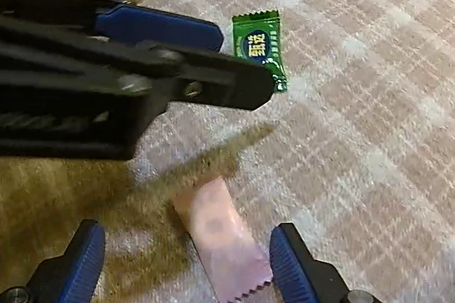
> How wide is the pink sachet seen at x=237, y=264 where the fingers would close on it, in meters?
0.021 meters wide.
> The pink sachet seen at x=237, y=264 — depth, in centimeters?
About 12.2 centimeters.
